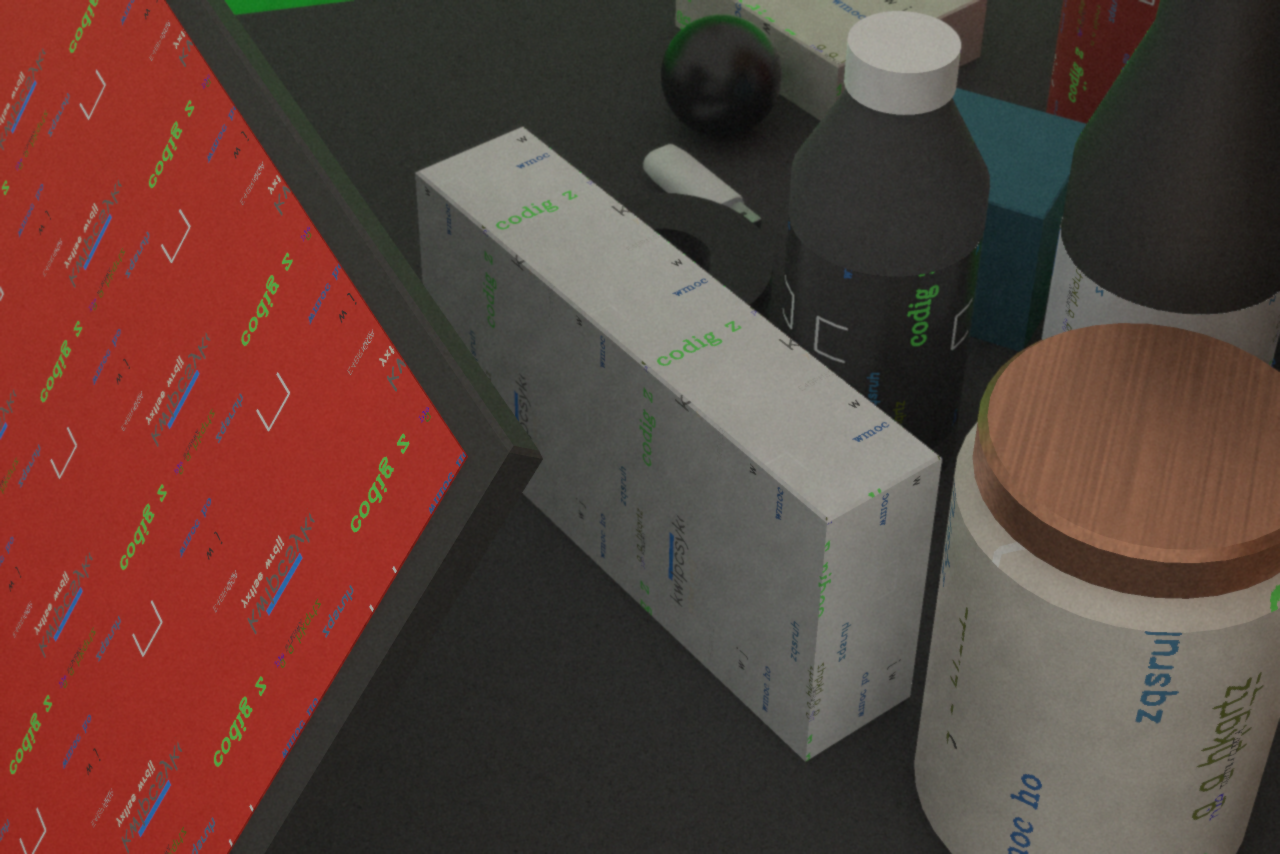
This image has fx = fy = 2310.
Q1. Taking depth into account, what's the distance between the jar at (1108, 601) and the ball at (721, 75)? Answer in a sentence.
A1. It's about 339 mm.

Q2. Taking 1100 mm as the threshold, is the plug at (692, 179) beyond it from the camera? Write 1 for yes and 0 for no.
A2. 0

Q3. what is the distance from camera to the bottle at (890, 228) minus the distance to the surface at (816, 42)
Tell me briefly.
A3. Approximately -200 mm.

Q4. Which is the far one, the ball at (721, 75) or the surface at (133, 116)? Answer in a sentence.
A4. The ball at (721, 75) is further away.

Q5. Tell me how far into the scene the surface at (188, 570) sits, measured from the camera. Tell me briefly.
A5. 490 mm.

